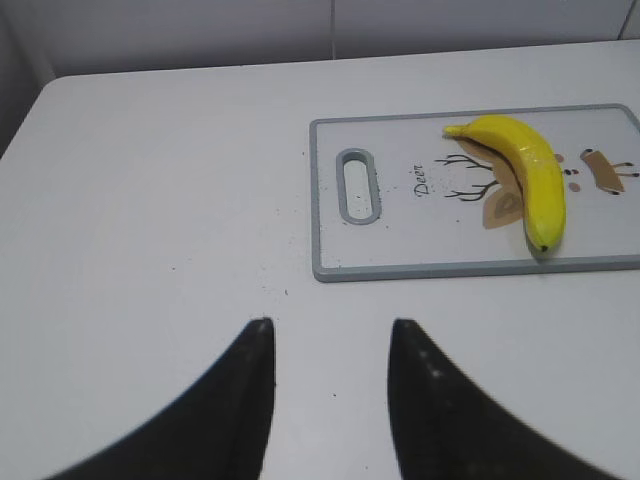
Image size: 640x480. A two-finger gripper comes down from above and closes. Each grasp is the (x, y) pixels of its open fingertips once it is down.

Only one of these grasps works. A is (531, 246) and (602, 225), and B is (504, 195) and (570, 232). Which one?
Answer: B

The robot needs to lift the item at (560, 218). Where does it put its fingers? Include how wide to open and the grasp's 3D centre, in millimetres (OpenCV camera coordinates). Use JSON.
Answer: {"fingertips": [[491, 184], [561, 164]], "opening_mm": 80, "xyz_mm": [205, -48, 491]}

